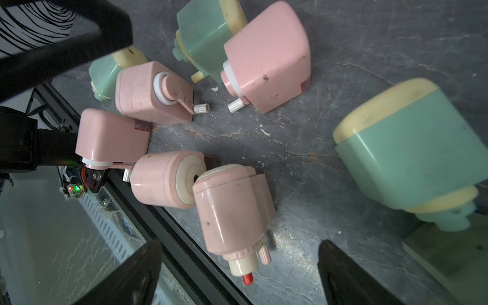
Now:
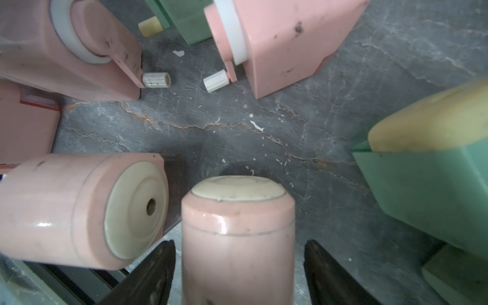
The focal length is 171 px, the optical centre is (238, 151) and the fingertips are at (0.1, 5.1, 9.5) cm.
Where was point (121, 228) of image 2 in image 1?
[182, 188]
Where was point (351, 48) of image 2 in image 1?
[334, 68]
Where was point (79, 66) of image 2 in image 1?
[162, 107]
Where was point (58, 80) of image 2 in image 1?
[152, 115]
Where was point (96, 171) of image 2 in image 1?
[171, 159]
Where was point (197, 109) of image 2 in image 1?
[226, 124]
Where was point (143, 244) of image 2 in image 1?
[193, 198]
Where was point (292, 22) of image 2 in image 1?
[261, 75]
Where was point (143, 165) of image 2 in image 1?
[192, 157]
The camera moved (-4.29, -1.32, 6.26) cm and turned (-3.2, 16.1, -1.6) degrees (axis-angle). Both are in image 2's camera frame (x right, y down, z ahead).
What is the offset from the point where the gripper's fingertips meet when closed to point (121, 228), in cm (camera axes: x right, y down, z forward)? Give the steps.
Same point in image 1: (182, 188)
Lens distortion: small
Corrected for the turn = (182, 188) rotated by (3.2, -16.1, 1.6) degrees = (122, 180)
Disparity in y = 180 - 228 = -48 px
Pixels from centre = 180 - 151 = 29 px
Depth = (focal length * move down - pixels from centre * move ahead) / disparity = (171 * (-1.32) - 29 * 6.26) / (-48) = (-225.72 - 181.54) / (-48) = -407.26 / (-48) = 8.5 cm
Right of the camera: about -5.9 cm
Down from the camera: about 3.6 cm
Offset = (right, down, depth) - fingertips = (-5.9, 3.6, 8.5) - (0.1, 5.1, 9.5) = (-6.0, -1.5, -1.0) cm
Would closing now pinch that exact spot? no
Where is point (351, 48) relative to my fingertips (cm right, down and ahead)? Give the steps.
Same point in image 1: (334, 68)
Lens distortion: small
Corrected for the turn = (334, 68) rotated by (3.2, -16.1, 1.6) degrees = (282, 68)
Disparity in x = 282 - 351 = -69 px
Pixels from centre = 282 - 238 = 44 px
Depth = (focal length * move right - pixels from centre * move ahead) / disparity = (171 * (-4.29) - 44 * 6.26) / (-69) = (-733.59 - 275.44) / (-69) = -1009.03 / (-69) = 14.6 cm
Right of the camera: about 9.7 cm
Down from the camera: about -8.3 cm
Offset = (right, down, depth) - fingertips = (9.7, -8.3, 14.6) - (0.1, 5.1, 9.5) = (9.6, -13.4, 5.1) cm
Would closing now pinch that exact spot? no
